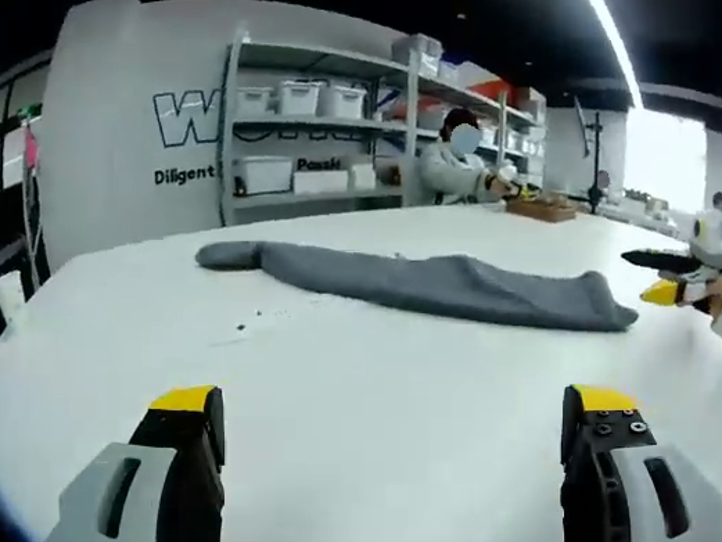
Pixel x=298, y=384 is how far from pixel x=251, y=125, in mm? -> 2307 millimetres
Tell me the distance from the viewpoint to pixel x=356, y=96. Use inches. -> 76.3 inches
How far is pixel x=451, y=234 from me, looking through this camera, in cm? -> 72.5 centimetres
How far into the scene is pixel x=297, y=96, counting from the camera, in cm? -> 170.8 centimetres
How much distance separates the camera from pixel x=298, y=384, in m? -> 0.228 metres
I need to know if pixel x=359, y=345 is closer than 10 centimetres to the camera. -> No
